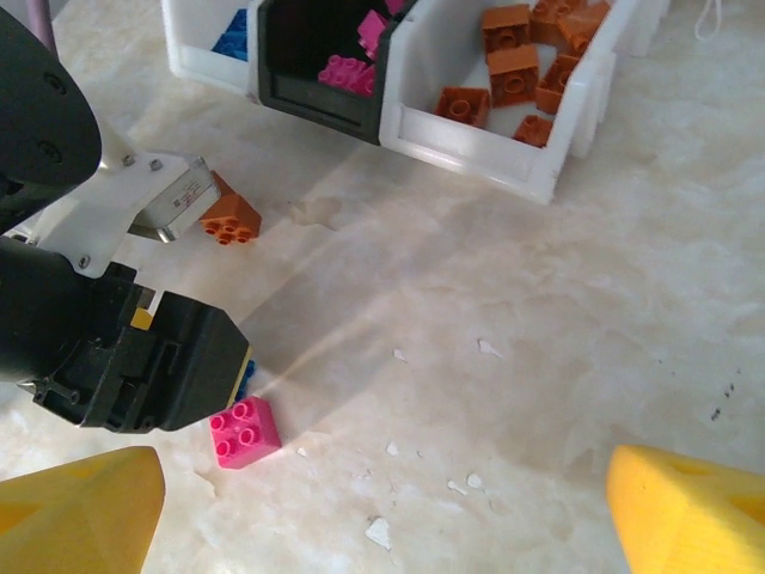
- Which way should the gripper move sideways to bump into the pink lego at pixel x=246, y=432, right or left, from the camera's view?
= left
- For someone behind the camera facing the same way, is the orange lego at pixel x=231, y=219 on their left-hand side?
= yes
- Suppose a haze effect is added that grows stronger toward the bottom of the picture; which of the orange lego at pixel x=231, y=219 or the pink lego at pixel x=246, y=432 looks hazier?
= the pink lego
